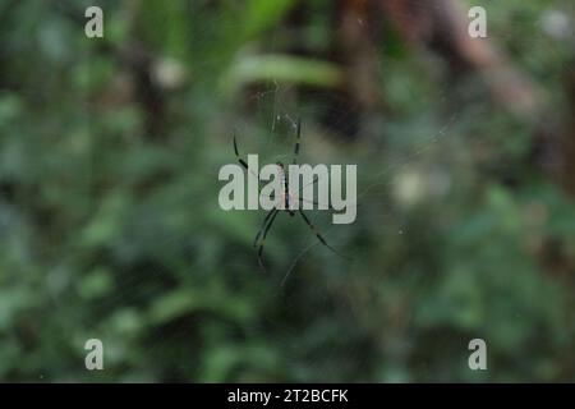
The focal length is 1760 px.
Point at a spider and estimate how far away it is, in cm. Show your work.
Position in the image: (284, 203)
Endpoints: (265, 269), (298, 119)
Size in the image = sqrt((298 - 265)**2 + (269 - 119)**2) = 154 px
Physical size ~ 10.0 cm
Distance from the camera = focal length * physical size / size in the image = 1760 * 10.0 / 154 = 114.3 cm
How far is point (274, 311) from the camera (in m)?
1.231
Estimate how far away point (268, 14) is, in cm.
121.9
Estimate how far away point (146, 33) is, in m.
1.247
